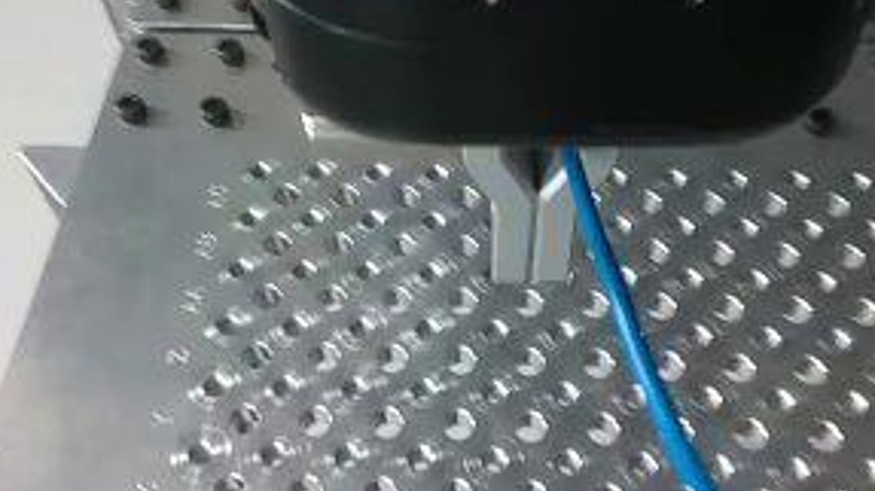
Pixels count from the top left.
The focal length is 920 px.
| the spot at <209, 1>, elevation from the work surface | 0.0 cm |
